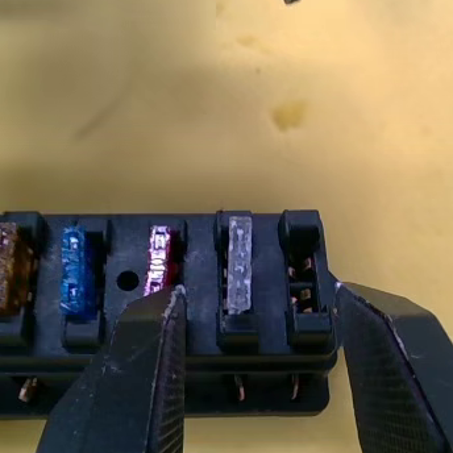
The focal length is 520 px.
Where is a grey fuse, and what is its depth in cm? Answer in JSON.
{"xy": [237, 300], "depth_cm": 10.4}
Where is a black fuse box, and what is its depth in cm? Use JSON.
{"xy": [261, 360], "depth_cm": 11.0}
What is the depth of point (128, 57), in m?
0.176
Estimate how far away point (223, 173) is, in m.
0.157
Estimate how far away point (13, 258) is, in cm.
10.7
